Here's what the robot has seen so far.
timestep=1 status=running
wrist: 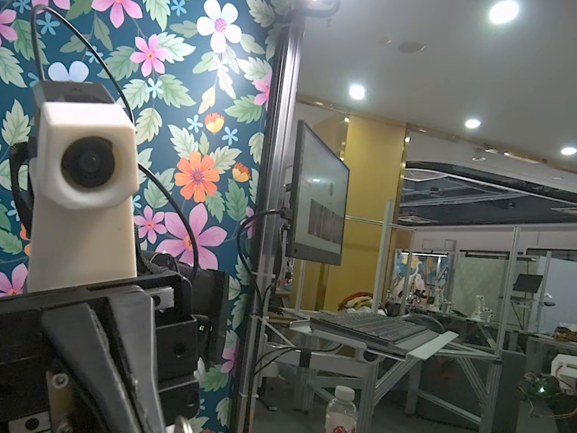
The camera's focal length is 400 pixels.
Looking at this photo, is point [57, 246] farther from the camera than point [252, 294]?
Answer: no
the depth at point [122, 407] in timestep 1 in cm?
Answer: 11.8 cm
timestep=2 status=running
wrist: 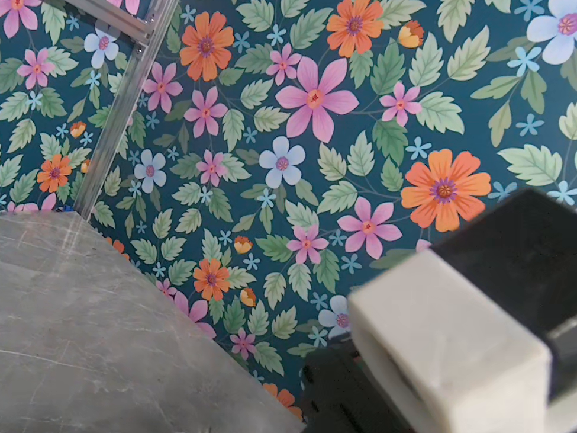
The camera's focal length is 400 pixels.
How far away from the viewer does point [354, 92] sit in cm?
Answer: 74.3 cm
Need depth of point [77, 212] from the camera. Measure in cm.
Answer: 88.6 cm
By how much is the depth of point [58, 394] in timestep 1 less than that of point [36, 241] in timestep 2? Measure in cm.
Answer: 52.5 cm
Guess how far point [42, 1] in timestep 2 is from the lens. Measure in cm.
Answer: 60.6 cm
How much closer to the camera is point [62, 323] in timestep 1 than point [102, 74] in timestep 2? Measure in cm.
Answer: 64.6 cm
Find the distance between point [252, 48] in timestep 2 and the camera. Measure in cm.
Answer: 79.0 cm
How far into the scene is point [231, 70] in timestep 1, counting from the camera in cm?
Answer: 78.7 cm
